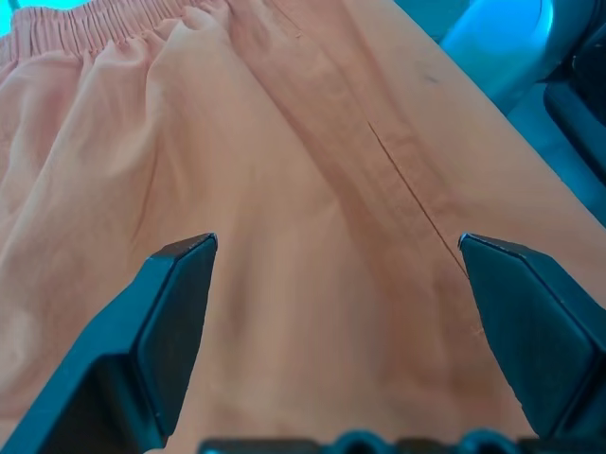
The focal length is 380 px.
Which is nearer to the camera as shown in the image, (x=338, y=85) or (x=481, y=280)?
(x=481, y=280)

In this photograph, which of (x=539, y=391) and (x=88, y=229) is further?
(x=88, y=229)

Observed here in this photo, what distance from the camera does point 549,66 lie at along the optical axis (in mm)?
230

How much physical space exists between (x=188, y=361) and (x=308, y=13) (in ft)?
0.581

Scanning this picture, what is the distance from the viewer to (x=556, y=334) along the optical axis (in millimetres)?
68

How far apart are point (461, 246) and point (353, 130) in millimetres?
78

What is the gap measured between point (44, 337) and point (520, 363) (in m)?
0.143

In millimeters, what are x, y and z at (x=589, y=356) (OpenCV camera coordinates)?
(48, 21, 61)

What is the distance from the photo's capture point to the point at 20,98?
0.166 meters

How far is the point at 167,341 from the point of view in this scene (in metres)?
0.071

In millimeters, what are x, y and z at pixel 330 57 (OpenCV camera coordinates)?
(14, -84, 182)

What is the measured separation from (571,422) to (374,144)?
11.8 centimetres

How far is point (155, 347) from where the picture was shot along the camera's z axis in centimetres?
6.6

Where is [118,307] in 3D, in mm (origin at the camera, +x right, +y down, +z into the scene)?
(-34, 15, 68)

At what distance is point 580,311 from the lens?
6.5cm

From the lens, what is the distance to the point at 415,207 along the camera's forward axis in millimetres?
144

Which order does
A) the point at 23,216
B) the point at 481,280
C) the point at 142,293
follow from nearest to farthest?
the point at 142,293 → the point at 481,280 → the point at 23,216

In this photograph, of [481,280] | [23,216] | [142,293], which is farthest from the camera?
[23,216]

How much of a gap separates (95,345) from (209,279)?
3.8 cm

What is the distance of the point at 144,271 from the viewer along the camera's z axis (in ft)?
0.250

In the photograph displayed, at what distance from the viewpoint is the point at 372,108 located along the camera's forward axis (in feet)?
0.549

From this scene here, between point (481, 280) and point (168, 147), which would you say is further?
point (168, 147)

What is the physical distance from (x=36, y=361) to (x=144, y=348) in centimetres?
9.0
